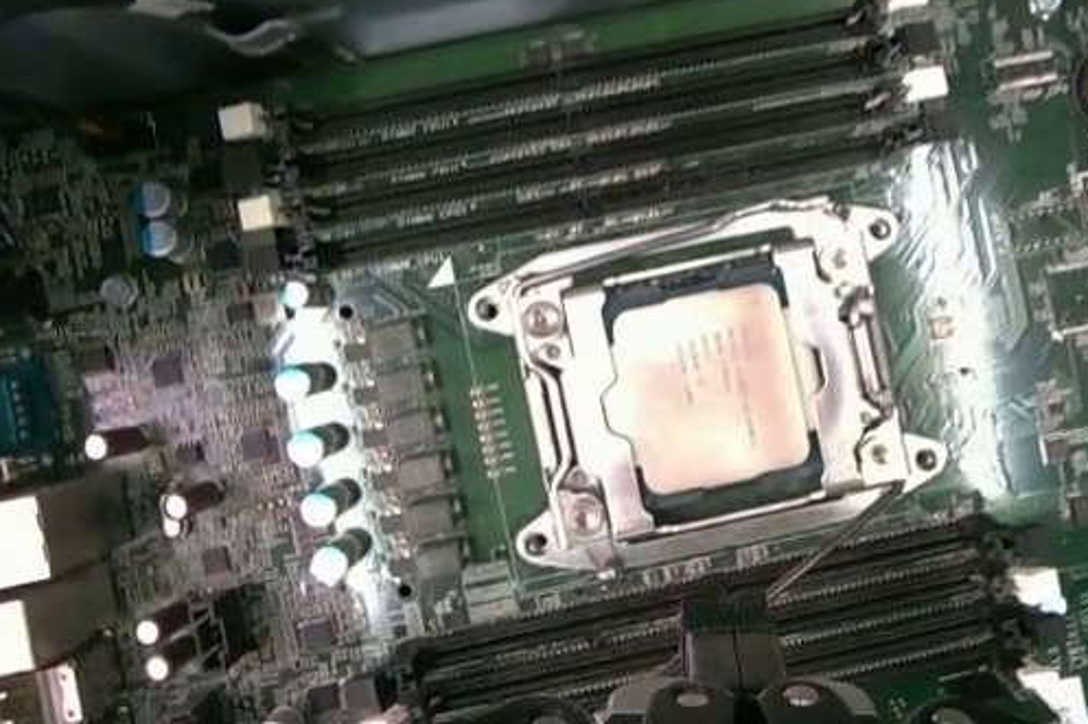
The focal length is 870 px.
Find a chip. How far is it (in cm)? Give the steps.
Pixel: (712, 383)
Edges: (609, 415), (797, 366)
Size in pixels = √((797 − 609)² + (415 − 366)²) = 194 px
True size ≈ 4.4 cm
Depth = focal length × true size ÷ size in pixels = 870 × 4.4 ÷ 194 = 19.7 cm
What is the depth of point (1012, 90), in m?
0.21
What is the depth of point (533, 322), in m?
0.20
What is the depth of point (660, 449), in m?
0.20
